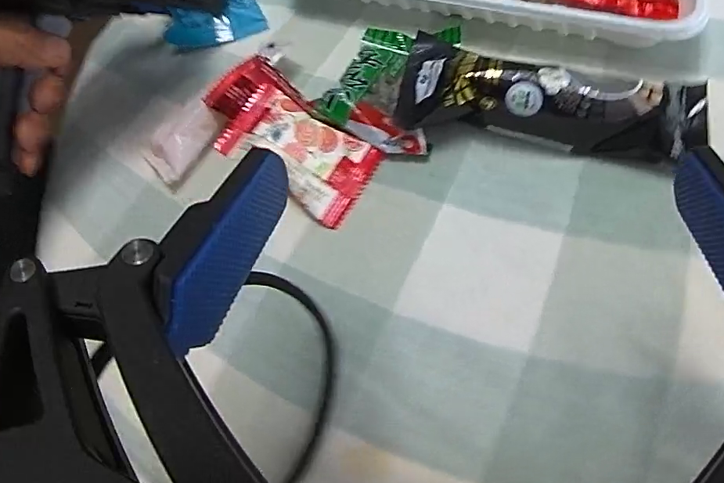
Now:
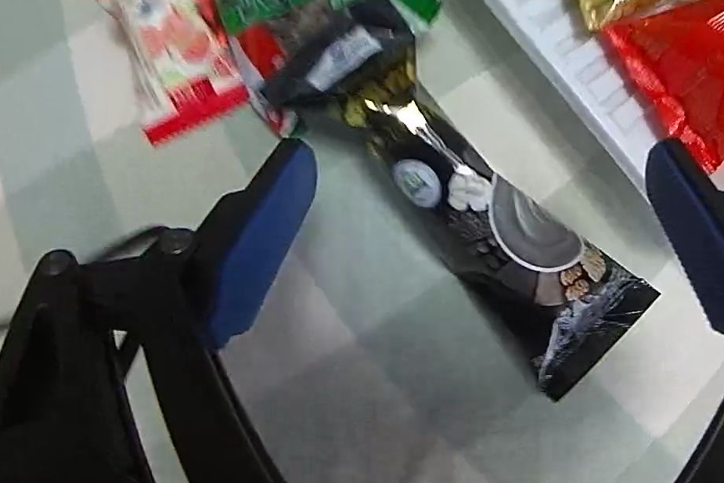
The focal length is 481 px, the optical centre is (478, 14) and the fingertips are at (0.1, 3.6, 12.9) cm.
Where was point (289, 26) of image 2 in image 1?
[376, 97]
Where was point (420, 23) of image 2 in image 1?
[454, 44]
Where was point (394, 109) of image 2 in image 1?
[482, 72]
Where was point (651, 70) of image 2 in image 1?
out of view
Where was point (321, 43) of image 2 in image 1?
[409, 82]
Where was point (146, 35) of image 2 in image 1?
[287, 150]
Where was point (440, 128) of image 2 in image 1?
[514, 66]
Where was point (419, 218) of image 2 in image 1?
[539, 134]
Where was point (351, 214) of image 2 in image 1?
[500, 170]
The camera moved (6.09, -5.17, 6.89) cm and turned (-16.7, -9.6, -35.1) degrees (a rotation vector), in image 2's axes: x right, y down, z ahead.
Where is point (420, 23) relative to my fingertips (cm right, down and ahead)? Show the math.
Match in image 1: (454, 44)
Lens distortion: small
Without the rotation = (454, 44) rotated by (16.7, 9.6, 35.1) degrees = (560, -85)
Disparity in x = 560 − 420 = 140 px
Pixels from centre = 560 − 478 = 82 px
Depth = (focal length × move right − pixels from centre × move ahead) / disparity = (481 × 6.09 − 82 × 6.89) / 140 = (2929.29 − 564.98) / 140 = 2364.31 / 140 = 16.9 cm
Right of the camera = (x − centre x) × depth / focal length = (420 − 478) × 16.9 / 481 = -2.0 cm
Down from the camera = (y − centre y) × depth / focal length = (23 − 14) × 16.9 / 481 = 0.3 cm
From the fingertips = (right, down, depth) − fingertips = (-2.0, 0.3, 16.9) − (0.1, 3.6, 12.9) = (-2.1, -3.3, 4.0) cm
Would closing now pinch that exact spot? no
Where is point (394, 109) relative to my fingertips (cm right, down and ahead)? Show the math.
Match in image 1: (482, 72)
Lens distortion: small
Without the rotation = (482, 72) rotated by (16.7, 9.6, 35.1) degrees = (567, -45)
Disparity in x = 567 − 394 = 173 px
Pixels from centre = 567 − 478 = 89 px
Depth = (focal length × move right − pixels from centre × move ahead) / disparity = (481 × 6.09 − 89 × 6.89) / 173 = (2929.29 − 613.21) / 173 = 2316.08 / 173 = 13.4 cm
Right of the camera = (x − centre x) × depth / focal length = (394 − 478) × 13.4 / 481 = -2.3 cm
Down from the camera = (y − centre y) × depth / focal length = (109 − 14) × 13.4 / 481 = 2.6 cm
From the fingertips = (right, down, depth) − fingertips = (-2.3, 2.6, 13.4) − (0.1, 3.6, 12.9) = (-2.4, -1.0, 0.5) cm
Would closing now pinch that exact spot? maybe
